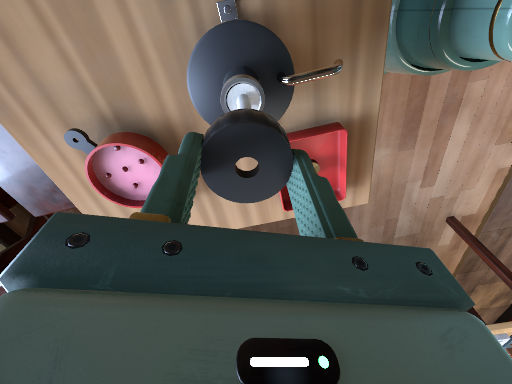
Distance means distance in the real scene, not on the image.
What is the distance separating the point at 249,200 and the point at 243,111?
0.178 feet

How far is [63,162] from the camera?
43.7 cm

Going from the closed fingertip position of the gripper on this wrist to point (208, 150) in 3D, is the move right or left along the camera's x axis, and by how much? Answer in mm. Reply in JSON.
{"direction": "left", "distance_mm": 20}

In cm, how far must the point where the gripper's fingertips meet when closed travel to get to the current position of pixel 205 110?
16.3

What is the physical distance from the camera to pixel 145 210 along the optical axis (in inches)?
3.27

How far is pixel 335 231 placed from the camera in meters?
0.094

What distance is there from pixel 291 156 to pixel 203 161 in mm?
50

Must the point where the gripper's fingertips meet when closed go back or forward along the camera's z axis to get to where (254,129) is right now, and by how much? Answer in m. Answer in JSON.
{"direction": "back", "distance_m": 0.025}

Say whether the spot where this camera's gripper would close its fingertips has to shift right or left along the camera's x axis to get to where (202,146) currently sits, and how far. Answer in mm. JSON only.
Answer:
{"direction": "left", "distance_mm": 23}

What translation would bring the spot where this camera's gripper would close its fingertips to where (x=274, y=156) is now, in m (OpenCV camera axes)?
(0.016, 0.003, -0.015)

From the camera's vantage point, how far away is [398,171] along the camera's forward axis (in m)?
1.501

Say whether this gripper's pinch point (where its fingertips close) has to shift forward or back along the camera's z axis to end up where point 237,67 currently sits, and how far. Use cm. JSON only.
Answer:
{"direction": "forward", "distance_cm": 10.3}

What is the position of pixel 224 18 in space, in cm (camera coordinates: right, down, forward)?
(-4.2, -23.1, 32.0)

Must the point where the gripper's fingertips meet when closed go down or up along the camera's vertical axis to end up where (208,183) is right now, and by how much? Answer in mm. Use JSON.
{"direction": "down", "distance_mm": 18}

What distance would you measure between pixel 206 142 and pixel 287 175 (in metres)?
0.051

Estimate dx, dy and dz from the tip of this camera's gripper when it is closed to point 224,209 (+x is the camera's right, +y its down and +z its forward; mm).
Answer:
(-64, 62, 382)

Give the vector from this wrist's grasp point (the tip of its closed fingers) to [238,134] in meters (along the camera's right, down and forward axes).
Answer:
(-0.003, -0.007, -0.024)

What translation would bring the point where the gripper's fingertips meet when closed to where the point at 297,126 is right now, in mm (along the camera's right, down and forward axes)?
(79, -93, 274)

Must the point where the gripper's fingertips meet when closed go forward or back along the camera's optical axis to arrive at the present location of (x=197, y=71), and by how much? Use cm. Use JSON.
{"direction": "forward", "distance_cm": 10.9}

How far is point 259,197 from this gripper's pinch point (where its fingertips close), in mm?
28
